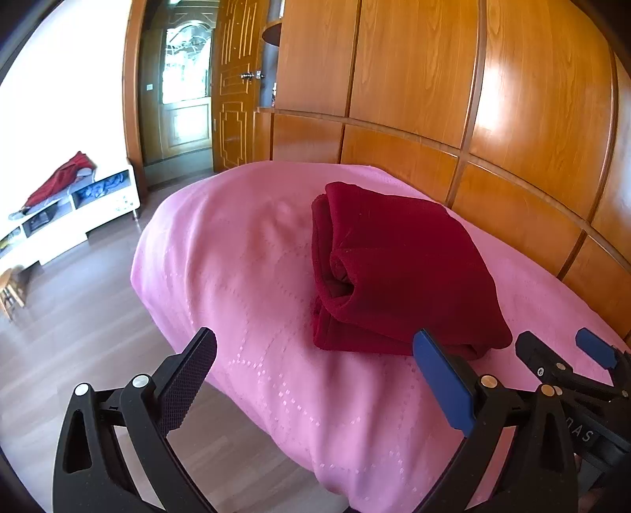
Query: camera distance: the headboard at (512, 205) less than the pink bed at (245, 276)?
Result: No
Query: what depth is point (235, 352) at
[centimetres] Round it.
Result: 20
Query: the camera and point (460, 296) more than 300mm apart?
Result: No
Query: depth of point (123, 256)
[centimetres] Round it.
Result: 106
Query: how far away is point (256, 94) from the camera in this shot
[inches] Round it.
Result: 48
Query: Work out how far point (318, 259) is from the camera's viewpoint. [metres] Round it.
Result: 0.21
